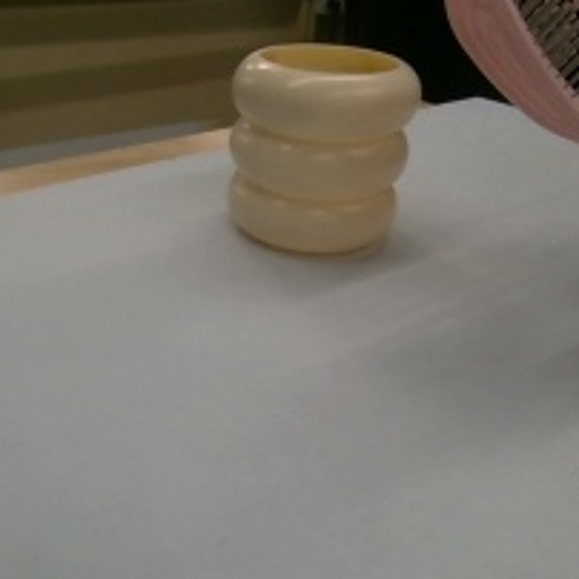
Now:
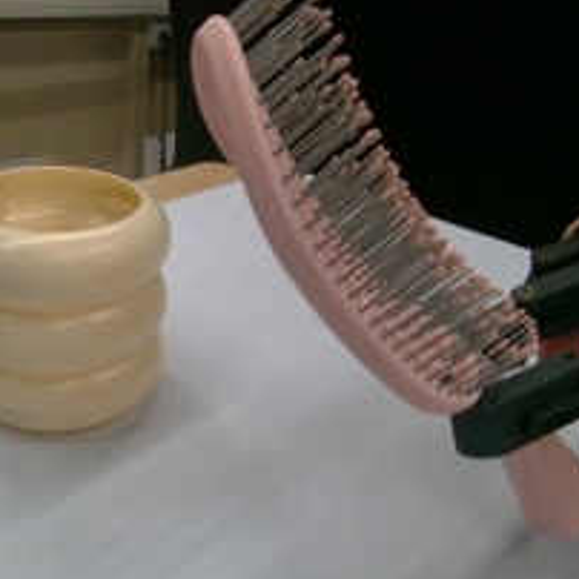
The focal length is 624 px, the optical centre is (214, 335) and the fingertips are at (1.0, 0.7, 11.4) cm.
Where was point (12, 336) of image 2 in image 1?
[287, 164]
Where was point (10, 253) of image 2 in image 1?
[296, 90]
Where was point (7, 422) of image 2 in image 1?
[270, 243]
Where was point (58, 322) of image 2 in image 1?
[324, 153]
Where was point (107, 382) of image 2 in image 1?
[351, 215]
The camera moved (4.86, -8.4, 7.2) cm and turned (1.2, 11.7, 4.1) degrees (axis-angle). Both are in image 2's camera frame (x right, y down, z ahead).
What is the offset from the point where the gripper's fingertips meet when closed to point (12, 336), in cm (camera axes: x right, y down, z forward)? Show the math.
In image 1: (287, 164)
Lens distortion: small
Without the rotation = (287, 164) rotated by (-1.2, -11.7, -4.1) degrees = (147, 178)
Shift in y = 178 - 336 = -158 px
Pixels from centre = 178 - 335 = -157 px
Depth = (focal length * move down - pixels from centre * move ahead) / shift = (624 * (-8.4) - (-157) * 7.2) / (-158) = (-5241.6 - (-1130.4)) / (-158) = -4111.2 / (-158) = 26.0 cm
Right of the camera = (x - centre x) * depth / focal length = (12 - 214) * 26.0 / 624 = -8.4 cm
Down from the camera = (y - centre y) * depth / focal length = (336 - 335) * 26.0 / 624 = 0.0 cm
Offset = (right, down, depth) - fingertips = (-8.4, 0.0, 26.0) - (1.0, 0.7, 11.4) = (-9.4, -0.7, 14.6) cm
Between the fingers? no
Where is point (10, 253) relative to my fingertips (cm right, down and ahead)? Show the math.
In image 1: (296, 90)
Lens distortion: small
Without the rotation = (296, 90) rotated by (-1.2, -11.7, -4.1) degrees = (151, 105)
Shift in y = 105 - 253 = -148 px
Pixels from centre = 105 - 335 = -230 px
Depth = (focal length * move down - pixels from centre * move ahead) / shift = (624 * (-8.4) - (-230) * 7.2) / (-148) = (-5241.6 - (-1656)) / (-148) = -3585.6 / (-148) = 24.2 cm
Right of the camera = (x - centre x) * depth / focal length = (10 - 214) * 24.2 / 624 = -7.9 cm
Down from the camera = (y - centre y) * depth / focal length = (253 - 335) * 24.2 / 624 = -3.2 cm
Offset = (right, down, depth) - fingertips = (-7.9, -3.2, 24.2) - (1.0, 0.7, 11.4) = (-8.9, -3.9, 12.8) cm
Between the fingers? no
